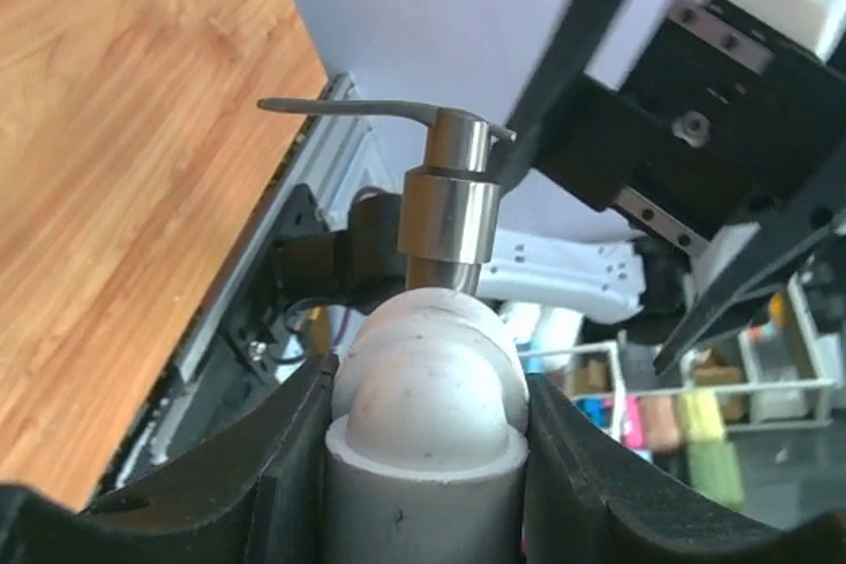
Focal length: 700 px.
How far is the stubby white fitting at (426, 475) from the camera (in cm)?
11.1
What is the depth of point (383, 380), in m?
0.114
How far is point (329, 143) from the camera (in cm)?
73.2
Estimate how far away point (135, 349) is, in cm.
43.0
